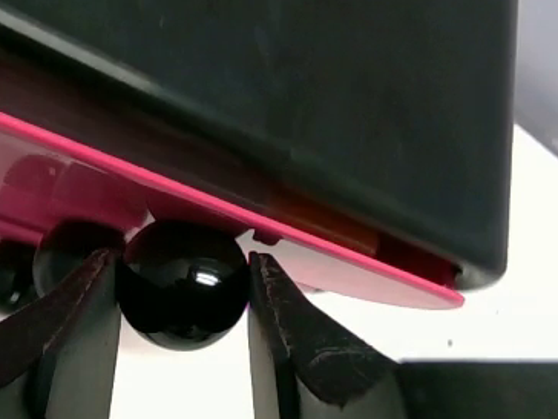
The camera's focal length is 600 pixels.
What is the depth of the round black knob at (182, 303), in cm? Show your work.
True size: about 2.9 cm
Opposite edges: (182, 223), (182, 349)
Apparent size = 349 - 223 = 126 px
Distance from the camera = focal length * true size / apparent size = 600 * 2.9 / 126 = 13.8 cm
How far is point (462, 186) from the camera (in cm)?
14.8
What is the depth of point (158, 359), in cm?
30.1
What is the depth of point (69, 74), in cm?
9.5
